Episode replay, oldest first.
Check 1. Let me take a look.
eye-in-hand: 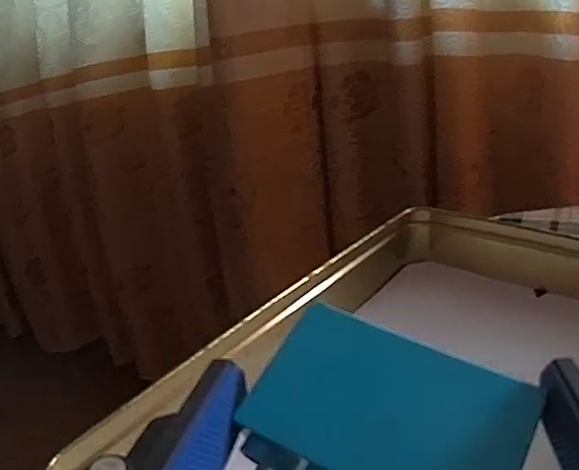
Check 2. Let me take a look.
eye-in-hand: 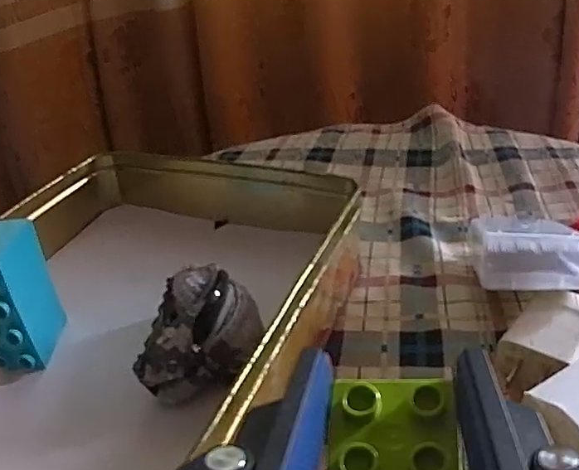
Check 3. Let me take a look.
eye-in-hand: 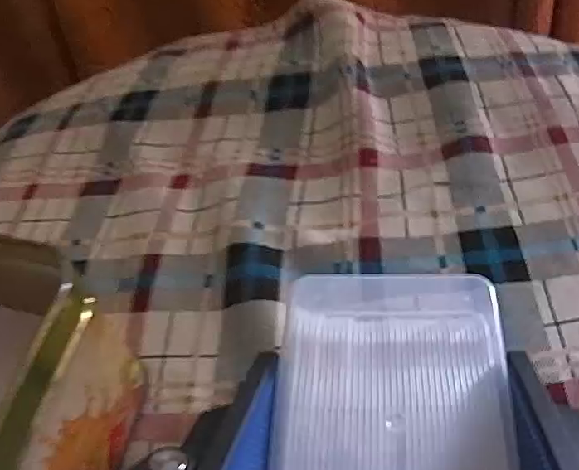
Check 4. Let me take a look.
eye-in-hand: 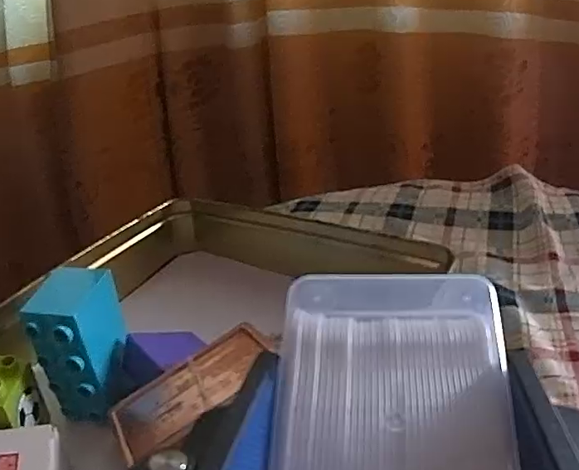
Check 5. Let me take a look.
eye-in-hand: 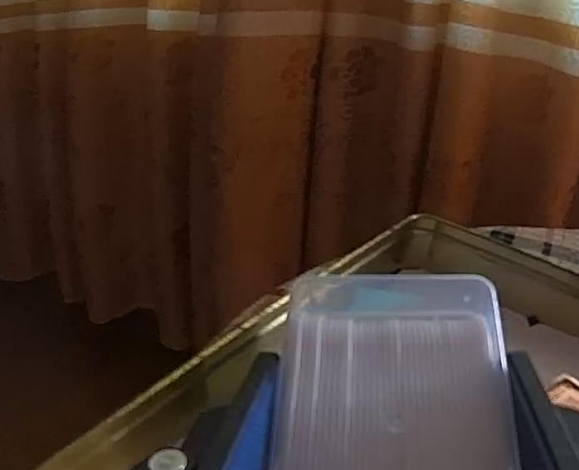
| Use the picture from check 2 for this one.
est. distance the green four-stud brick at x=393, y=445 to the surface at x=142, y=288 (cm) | 20.4 |
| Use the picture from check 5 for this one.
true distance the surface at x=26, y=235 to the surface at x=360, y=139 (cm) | 90.6 |
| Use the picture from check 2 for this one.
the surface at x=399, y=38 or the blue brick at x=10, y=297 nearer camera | blue brick at x=10, y=297 |
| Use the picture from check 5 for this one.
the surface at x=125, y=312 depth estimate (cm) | 120.7 |
